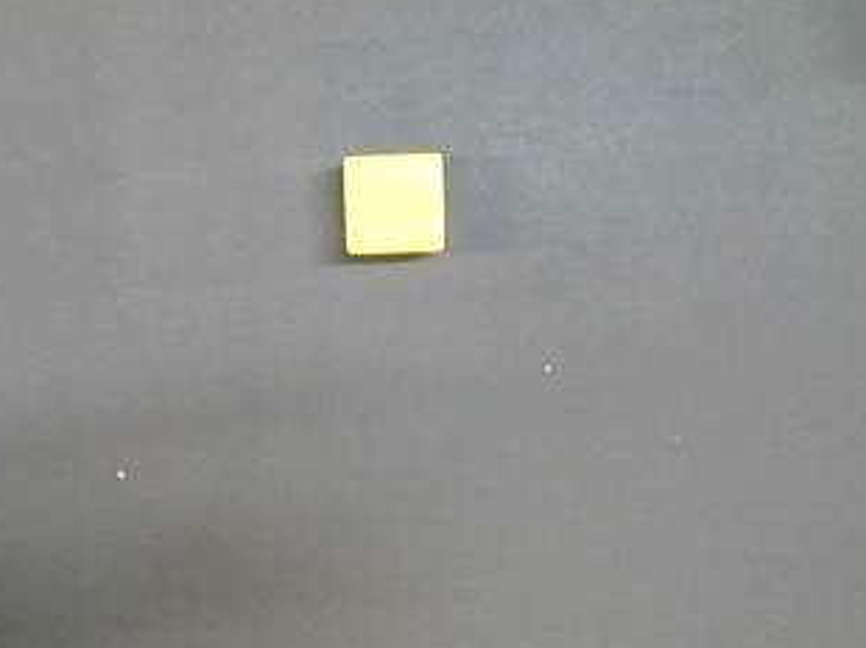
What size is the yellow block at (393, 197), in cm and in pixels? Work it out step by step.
Actual size ≈ 4.9 cm
Opposite edges: (393, 155), (393, 252)
Size in pixels = 252 - 155 = 97 px
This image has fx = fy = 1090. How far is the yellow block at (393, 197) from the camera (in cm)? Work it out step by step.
Distance from the camera = focal length · actual size / size in pixels = 1090 · 4.9 / 97 = 55.1 cm
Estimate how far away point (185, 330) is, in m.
0.601
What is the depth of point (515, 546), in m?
0.613
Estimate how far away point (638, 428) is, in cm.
60.2
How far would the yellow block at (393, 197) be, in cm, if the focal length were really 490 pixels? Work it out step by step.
Distance from the camera = focal length · actual size / size in pixels = 490 · 4.9 / 97 = 24.8 cm
